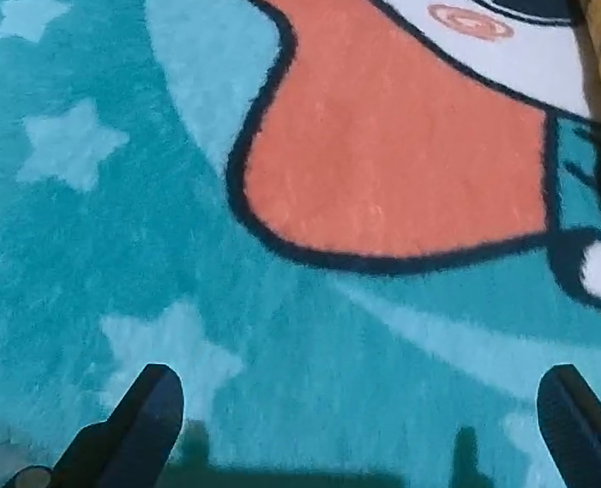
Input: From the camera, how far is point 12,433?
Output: Roughly 7 in from the viewpoint.
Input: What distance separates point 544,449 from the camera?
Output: Around 7 in.
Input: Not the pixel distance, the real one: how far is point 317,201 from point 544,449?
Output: Around 5 in, point to point.
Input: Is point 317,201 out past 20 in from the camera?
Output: nope
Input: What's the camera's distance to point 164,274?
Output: The depth is 8 in.
